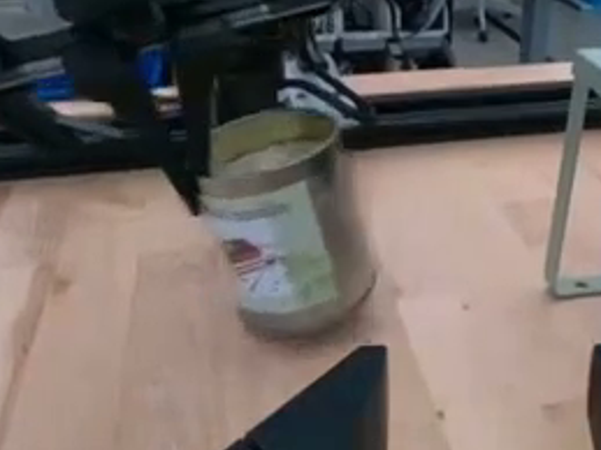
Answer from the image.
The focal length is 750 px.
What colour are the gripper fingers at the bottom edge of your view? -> Black
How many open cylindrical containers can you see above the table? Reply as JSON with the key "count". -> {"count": 1}
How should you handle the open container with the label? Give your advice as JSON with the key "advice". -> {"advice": "Grip it firmly but gently, move it slowly and keep it upright so that anything inside doesn't spill."}
how far away is the open scented-candle tin at (284, 221) from the camera in this shot
A rough figure will do. Use a full sentence. -> From the viewpoint of this photo, the open scented-candle tin at (284, 221) is 35 centimetres away.
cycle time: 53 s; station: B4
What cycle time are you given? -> The cycle time is 53 s.
I'm wondering how far the point at (210, 446) is from the open scented-candle tin at (284, 221). A rough figure will do. Use a full sentence. -> The Euclidean distance from the open scented-candle tin at (284, 221) to the point at (210, 446) measures 10 centimetres.
